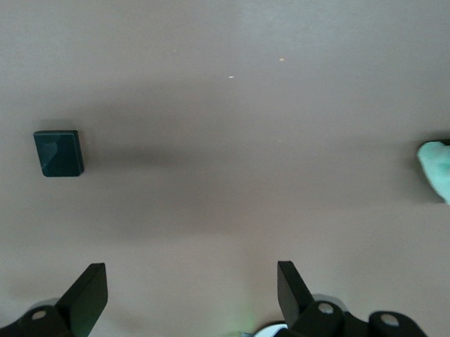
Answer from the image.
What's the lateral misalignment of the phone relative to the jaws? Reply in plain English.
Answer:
Close to 25.2 centimetres left.
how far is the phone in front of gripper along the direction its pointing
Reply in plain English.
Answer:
34.8 centimetres along the approach axis.
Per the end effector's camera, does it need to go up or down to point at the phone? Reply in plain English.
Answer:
Direction: up.
